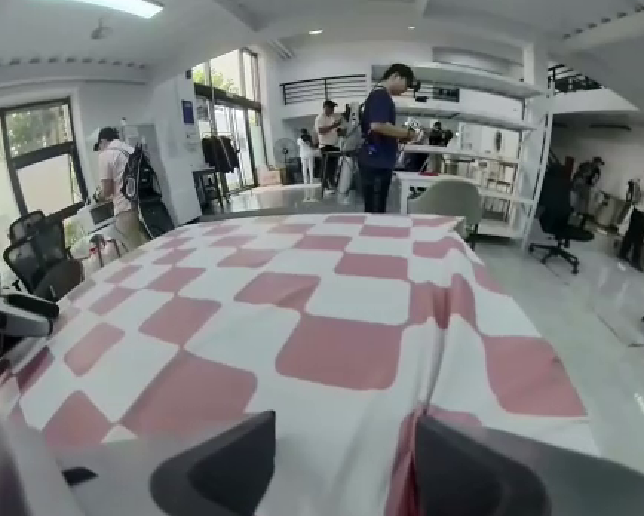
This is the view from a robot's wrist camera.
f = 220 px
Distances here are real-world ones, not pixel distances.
- distance the spot at <325, 171> and the spot at <485, 149>
- My estimate is 429.6cm.
- Which sits further from the lens, the tablecloth at <313, 312> or the spot at <253, 381>?
- It's the tablecloth at <313, 312>.
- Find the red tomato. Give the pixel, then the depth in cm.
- I can't see the red tomato here.
